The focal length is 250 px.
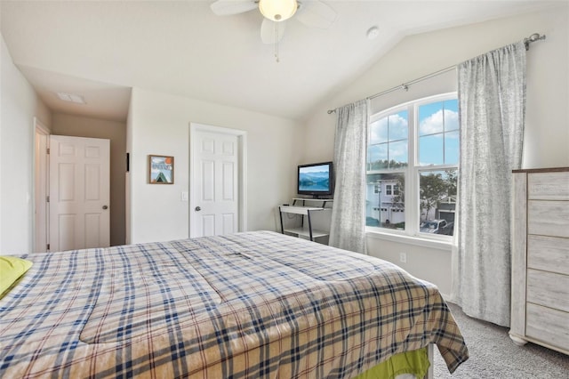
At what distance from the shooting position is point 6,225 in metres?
2.30

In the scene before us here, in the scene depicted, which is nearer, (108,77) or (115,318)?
(115,318)

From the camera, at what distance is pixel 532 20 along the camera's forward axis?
207cm

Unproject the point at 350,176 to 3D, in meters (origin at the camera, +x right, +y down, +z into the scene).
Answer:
(0.91, -0.18, 3.43)

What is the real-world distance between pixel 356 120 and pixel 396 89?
593 millimetres

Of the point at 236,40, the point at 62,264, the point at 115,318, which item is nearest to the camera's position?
the point at 115,318

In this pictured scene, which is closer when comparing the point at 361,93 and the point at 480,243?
the point at 480,243

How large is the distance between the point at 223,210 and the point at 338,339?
9.89 feet

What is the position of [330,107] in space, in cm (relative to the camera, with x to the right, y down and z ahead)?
(73, -130, 397)

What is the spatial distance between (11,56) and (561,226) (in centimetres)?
469

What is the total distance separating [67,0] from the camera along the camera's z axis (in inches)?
80.3

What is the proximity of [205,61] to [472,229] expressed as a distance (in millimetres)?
3212

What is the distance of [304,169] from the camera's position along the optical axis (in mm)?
4172

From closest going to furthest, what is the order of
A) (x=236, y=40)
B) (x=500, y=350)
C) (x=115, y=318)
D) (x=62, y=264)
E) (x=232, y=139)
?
1. (x=115, y=318)
2. (x=62, y=264)
3. (x=500, y=350)
4. (x=236, y=40)
5. (x=232, y=139)

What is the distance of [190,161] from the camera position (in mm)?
3408

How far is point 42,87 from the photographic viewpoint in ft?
9.62

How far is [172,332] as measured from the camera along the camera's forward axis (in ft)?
2.42

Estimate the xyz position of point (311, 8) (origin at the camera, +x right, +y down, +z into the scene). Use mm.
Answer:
(216, -1439, 1994)

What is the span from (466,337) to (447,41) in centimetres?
279

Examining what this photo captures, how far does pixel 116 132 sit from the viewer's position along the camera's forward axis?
4387 millimetres

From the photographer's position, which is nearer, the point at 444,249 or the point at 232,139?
the point at 444,249

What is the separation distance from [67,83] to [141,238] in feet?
6.36

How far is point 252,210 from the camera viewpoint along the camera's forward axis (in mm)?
3945
